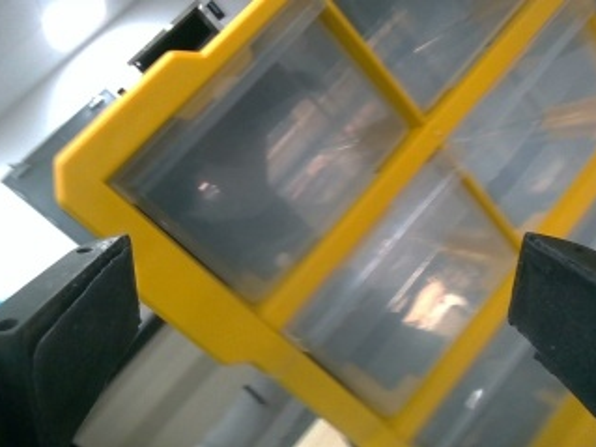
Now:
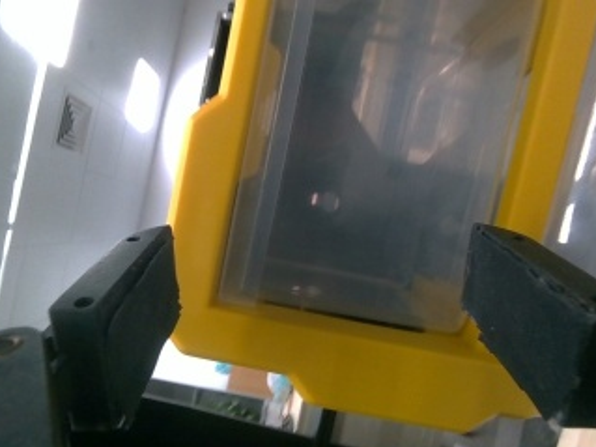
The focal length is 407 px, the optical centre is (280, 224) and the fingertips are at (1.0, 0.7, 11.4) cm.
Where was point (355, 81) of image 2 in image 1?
[277, 125]
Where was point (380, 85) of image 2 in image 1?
[299, 140]
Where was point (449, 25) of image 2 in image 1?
[357, 123]
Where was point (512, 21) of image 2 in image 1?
[388, 139]
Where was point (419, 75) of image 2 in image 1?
[324, 145]
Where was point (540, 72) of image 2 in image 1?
[380, 178]
